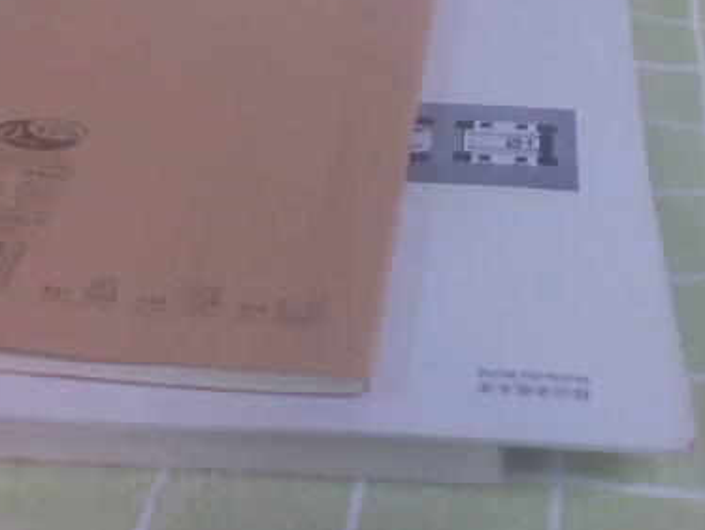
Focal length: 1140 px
The real-world distance between the point at (344,263) and the brown notebook at (153,132) is approximately 3.2 in.
The real-world distance between the point at (40,329) and the point at (545,149) is approximately 6.2 in.
The real-world distance between the point at (632,468) and the point at (500,248) is approximately 2.8 in.
The real-world distance between the point at (498,187) and the point at (279,242) is approximately 2.7 in.
In this image, the depth of the brown notebook at (153,132) is roughly 13.4 in.
The point at (632,468) lies at roughly 10.8 in from the camera.
